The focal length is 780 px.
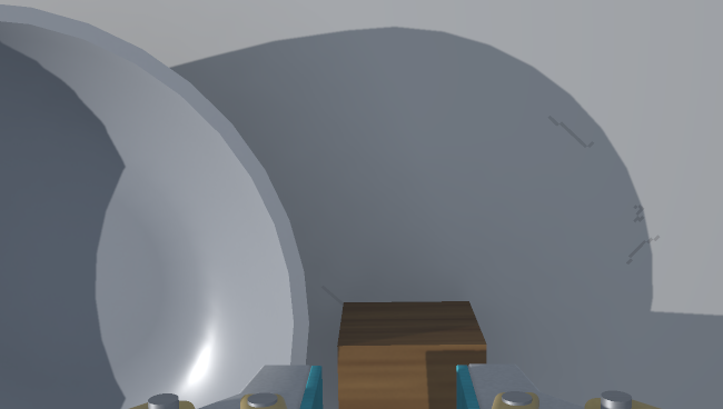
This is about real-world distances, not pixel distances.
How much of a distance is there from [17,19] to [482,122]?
0.317ft

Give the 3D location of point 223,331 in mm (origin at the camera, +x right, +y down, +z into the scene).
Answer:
(-31, 29, 177)

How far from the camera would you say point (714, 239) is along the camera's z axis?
0.591ft

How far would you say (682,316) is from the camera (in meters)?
0.18

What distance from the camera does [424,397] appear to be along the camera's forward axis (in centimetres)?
15.6

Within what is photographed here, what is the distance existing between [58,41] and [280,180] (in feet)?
0.18

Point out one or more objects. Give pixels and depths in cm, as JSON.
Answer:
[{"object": "cube", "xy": [402, 388], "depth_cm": 15.6}, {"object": "bowl", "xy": [77, 238], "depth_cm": 17.9}]

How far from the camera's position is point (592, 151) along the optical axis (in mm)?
177

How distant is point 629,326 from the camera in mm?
184

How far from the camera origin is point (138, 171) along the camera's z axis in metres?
0.17

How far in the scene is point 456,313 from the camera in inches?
6.85

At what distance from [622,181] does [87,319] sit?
12.8 centimetres

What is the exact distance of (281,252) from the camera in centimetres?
15.0

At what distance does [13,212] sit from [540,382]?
0.422 ft

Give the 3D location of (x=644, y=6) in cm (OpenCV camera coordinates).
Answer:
(6.3, -4.4, 17.2)
